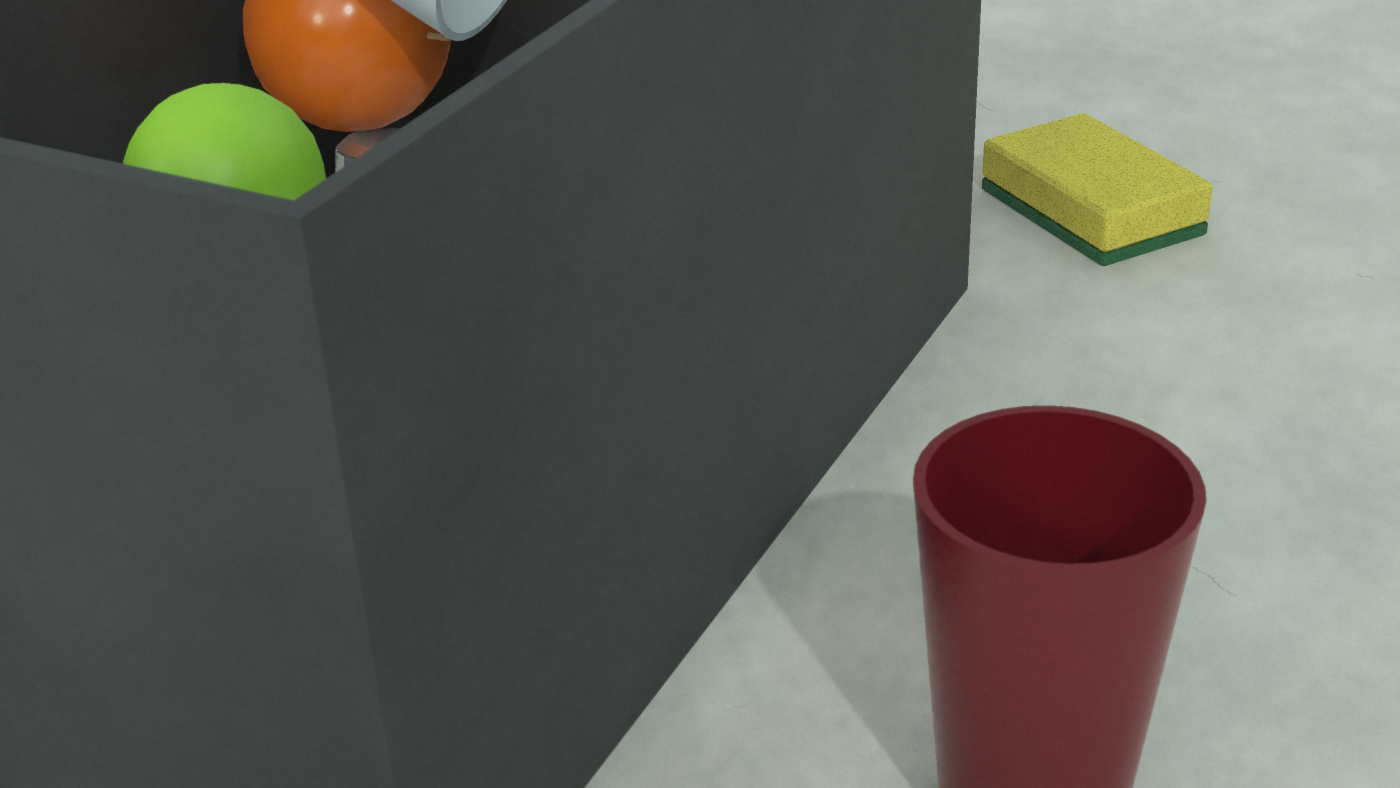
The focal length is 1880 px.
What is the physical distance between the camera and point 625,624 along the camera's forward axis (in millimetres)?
539

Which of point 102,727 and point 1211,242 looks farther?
point 1211,242

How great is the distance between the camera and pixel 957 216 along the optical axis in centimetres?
74.2

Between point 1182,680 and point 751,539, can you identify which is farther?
point 751,539

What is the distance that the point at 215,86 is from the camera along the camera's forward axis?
1.826ft

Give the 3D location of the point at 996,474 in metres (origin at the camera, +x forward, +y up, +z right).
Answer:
(0.497, -0.021, 0.078)

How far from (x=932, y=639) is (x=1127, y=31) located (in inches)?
24.16

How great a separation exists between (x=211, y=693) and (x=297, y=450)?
9.2cm

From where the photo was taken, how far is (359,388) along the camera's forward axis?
15.40 inches

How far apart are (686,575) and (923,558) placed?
0.398 feet

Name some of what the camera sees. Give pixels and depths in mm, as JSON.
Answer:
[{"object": "sponge", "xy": [1096, 188], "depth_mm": 795}]

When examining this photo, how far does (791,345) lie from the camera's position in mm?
610

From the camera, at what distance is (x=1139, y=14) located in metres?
1.029

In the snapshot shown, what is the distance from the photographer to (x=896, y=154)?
0.661 metres

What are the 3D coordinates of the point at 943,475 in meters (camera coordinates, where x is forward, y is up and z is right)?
(0.484, -0.021, 0.063)

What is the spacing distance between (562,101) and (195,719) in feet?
0.581

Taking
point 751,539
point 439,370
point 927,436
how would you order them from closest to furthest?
point 439,370 → point 751,539 → point 927,436

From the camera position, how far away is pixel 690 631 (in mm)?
585
